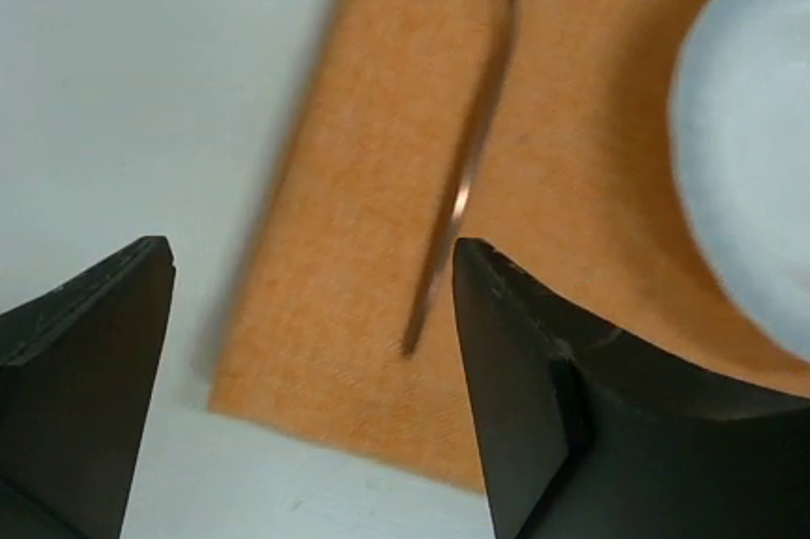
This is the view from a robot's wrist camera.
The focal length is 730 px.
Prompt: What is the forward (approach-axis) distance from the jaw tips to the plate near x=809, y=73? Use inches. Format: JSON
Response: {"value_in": 6.4}

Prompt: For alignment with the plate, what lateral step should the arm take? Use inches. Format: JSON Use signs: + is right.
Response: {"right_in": 8.6}

